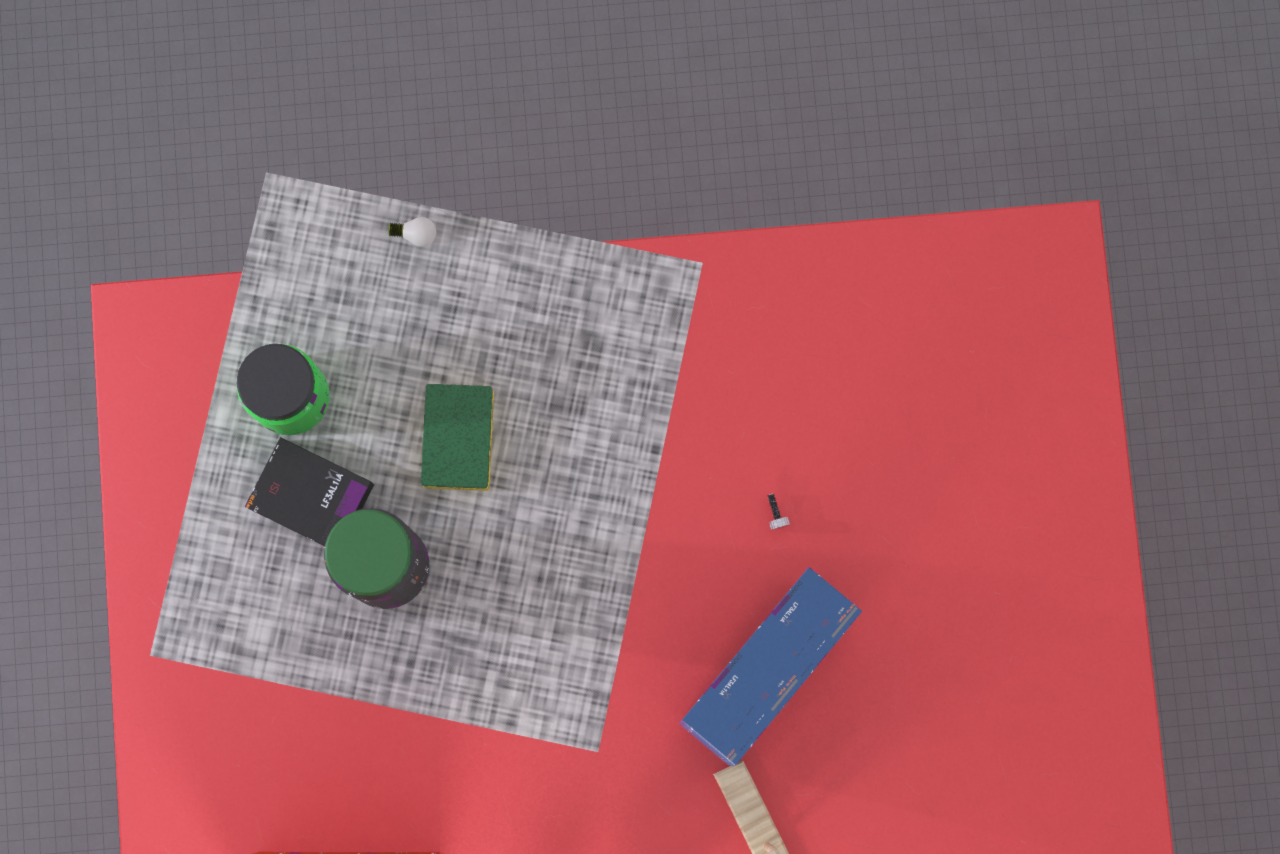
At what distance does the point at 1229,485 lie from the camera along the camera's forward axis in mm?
3024

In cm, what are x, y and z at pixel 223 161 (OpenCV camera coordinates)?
(-54.6, -34.8, 309.1)

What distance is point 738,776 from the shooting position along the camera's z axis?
2.17 m

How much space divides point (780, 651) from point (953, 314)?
42.3 cm

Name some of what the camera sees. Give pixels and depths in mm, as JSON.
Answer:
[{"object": "box", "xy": [306, 491], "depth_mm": 2198}, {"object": "jar", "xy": [376, 558], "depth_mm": 2065}]

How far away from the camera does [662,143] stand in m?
3.09

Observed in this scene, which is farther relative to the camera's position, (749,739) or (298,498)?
(298,498)

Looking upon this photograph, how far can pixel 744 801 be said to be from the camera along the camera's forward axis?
217.2cm

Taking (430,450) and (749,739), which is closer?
(749,739)

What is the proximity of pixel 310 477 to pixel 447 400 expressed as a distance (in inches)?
5.76

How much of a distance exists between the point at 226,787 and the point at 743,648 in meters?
0.53

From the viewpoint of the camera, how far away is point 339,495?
2197 mm

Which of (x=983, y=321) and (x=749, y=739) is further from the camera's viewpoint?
(x=983, y=321)

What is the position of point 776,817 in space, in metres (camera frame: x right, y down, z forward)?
(0.126, 0.361, 2.181)

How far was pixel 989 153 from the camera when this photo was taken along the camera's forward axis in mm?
3086

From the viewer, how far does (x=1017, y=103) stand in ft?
10.15

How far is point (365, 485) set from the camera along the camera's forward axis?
2198mm

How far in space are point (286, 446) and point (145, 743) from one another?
305 mm
